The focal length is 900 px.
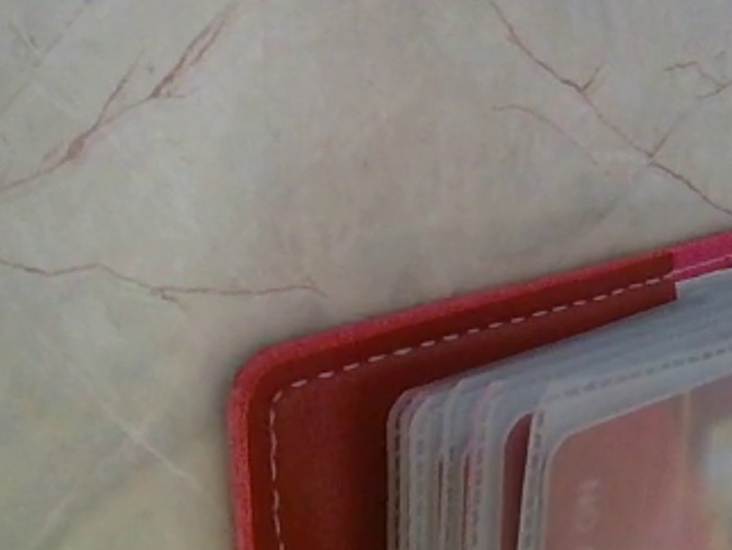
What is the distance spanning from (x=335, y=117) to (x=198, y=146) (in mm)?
14

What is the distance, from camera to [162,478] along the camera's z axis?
7.9cm

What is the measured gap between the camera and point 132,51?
7.0 centimetres

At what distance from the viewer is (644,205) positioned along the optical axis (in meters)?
0.11

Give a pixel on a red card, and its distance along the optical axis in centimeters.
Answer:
(676, 519), 9.6 centimeters

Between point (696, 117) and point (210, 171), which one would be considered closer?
point (210, 171)

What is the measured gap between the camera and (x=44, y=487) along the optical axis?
0.07 metres

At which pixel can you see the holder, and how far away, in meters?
(335, 473), 0.084 meters

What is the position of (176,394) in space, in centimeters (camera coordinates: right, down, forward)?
(-1.7, 1.1, 7.8)

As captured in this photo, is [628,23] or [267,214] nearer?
[267,214]

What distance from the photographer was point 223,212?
0.253 feet

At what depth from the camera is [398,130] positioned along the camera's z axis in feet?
0.28

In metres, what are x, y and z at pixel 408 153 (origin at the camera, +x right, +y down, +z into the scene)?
(0.004, -0.012, 0.087)

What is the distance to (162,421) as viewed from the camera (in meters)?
0.08

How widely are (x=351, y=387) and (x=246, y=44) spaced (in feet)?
0.11

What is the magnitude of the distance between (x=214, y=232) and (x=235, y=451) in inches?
0.79

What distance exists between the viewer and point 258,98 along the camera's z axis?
77 millimetres

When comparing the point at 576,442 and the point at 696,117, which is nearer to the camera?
the point at 576,442
